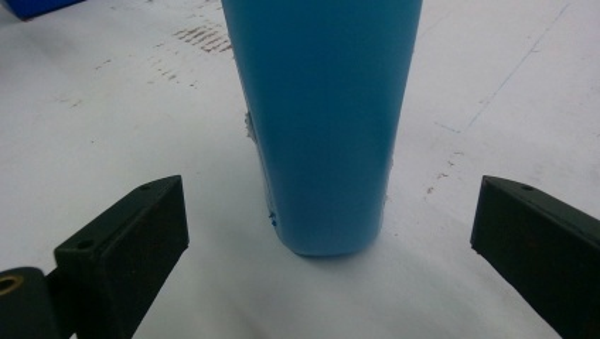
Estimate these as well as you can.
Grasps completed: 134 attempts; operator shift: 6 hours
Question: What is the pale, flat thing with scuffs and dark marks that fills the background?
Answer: It is a worn white work surface.

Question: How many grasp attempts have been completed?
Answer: 134 grasp attempts have been completed.

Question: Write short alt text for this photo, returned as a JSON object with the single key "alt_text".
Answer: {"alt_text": "A tapered blue object standing on a scuffed white surface between two black gripper fingers."}

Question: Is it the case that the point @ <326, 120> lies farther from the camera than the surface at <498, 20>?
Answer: No

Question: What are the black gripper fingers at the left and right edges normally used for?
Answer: They are normally used to grasp and hold objects.

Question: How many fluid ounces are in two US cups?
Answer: There are 16 US fluid ounces in two US cups.

